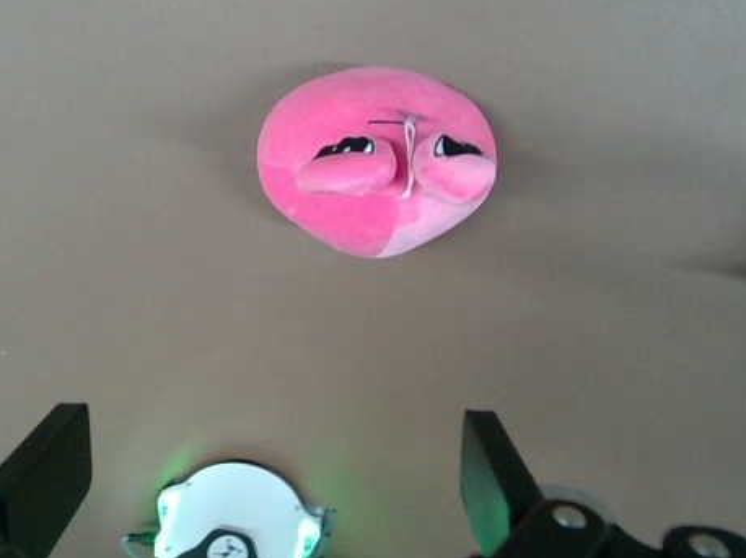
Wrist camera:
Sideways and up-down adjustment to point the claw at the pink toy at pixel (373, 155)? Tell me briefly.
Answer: Translate 4.6 centimeters to the right and 7.6 centimeters up.
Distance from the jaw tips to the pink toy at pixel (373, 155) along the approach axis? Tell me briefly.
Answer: 23.6 centimeters in the pointing direction.
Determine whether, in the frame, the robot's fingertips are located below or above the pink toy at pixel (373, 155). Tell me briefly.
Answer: The robot's fingertips appear below the pink toy at pixel (373, 155) in the frame.
